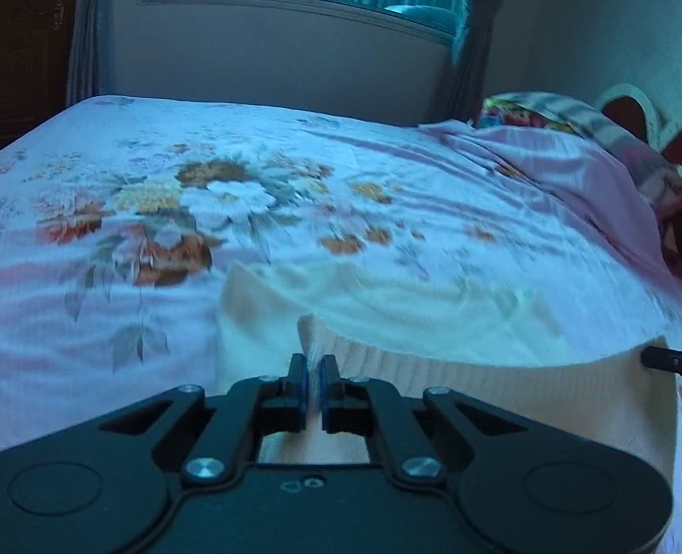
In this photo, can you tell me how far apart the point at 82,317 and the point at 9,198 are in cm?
32.3

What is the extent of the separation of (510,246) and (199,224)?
1.564 feet

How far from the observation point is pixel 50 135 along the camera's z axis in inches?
23.28

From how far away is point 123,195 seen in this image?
17.61 inches

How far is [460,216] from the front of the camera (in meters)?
0.616

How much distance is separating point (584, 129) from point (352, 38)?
1210 mm

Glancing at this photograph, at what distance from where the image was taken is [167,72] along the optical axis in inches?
56.62

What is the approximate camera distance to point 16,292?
0.267m

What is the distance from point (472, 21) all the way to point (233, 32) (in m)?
1.190

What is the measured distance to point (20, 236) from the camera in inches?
12.86

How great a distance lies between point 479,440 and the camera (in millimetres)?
68

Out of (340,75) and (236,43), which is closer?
(236,43)

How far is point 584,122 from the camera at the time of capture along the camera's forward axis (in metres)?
0.856

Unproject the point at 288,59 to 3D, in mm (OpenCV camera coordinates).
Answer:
(-236, -1051, 1544)

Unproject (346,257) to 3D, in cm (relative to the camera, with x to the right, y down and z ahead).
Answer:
(0.6, -2.3, 43.1)

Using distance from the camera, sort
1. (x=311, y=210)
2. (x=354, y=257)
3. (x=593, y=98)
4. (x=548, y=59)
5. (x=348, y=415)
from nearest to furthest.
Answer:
(x=348, y=415) < (x=354, y=257) < (x=311, y=210) < (x=593, y=98) < (x=548, y=59)
